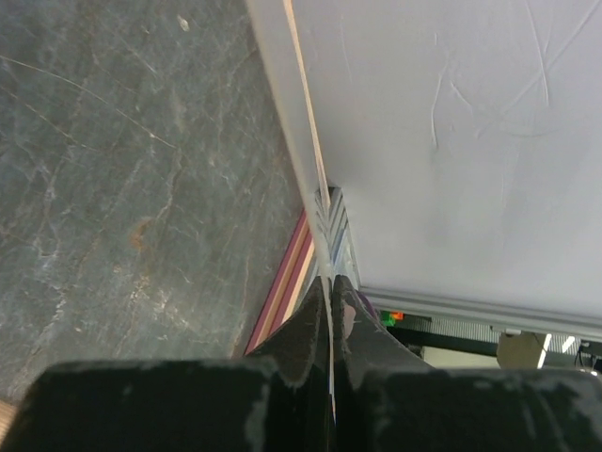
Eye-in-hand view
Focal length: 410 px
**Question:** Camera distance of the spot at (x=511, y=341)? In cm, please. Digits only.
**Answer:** 99.5

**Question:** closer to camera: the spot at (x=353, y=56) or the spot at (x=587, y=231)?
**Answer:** spot at (x=353, y=56)

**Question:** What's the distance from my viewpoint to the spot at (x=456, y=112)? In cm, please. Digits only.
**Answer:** 44.5

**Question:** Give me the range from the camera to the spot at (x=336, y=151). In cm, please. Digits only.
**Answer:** 54.7

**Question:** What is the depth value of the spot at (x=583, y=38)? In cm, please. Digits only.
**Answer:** 34.6

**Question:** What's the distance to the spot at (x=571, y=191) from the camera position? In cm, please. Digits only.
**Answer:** 47.9

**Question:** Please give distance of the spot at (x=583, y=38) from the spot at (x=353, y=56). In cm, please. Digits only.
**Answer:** 21.9

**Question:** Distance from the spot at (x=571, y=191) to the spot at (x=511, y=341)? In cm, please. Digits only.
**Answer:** 65.0

